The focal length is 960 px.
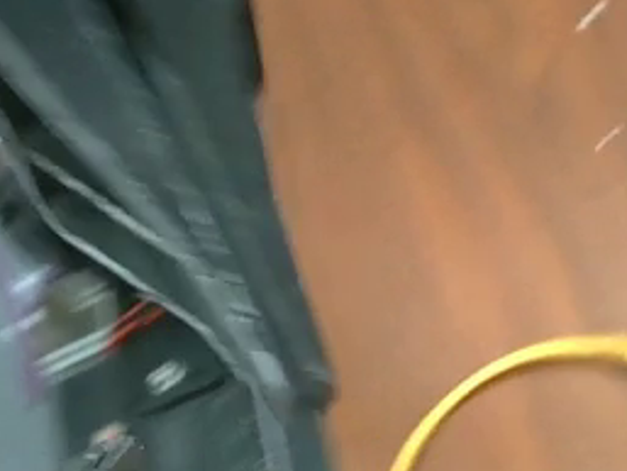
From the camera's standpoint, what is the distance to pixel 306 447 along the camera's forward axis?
1.641ft

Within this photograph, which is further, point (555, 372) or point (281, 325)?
point (555, 372)

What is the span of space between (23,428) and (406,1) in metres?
0.357

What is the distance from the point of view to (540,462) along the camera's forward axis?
1.435 ft

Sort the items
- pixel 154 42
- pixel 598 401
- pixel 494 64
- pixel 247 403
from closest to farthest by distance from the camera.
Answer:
pixel 154 42 → pixel 598 401 → pixel 247 403 → pixel 494 64

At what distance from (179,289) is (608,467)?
29.0 cm

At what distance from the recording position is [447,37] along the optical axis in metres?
0.598

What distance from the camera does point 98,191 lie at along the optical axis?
0.195 meters

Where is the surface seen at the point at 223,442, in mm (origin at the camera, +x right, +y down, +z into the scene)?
(-49, 113, 521)

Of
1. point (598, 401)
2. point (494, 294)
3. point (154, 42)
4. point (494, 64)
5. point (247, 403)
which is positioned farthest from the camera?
point (494, 64)

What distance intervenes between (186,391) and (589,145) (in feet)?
0.855

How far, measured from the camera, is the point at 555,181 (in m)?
0.511

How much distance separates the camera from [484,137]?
21.53 inches

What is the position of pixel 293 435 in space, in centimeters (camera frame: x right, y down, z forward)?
(-1.0, 10.7, 50.8)

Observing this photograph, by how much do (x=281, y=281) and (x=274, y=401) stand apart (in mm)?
24

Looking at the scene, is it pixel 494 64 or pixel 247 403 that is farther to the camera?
pixel 494 64

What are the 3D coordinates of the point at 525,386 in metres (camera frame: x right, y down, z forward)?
(0.104, 0.074, 0.460)

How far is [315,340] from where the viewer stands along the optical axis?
0.182m

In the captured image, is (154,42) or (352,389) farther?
(352,389)

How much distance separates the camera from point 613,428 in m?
0.430

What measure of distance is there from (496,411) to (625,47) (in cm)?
22.1

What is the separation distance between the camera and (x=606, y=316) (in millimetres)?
459
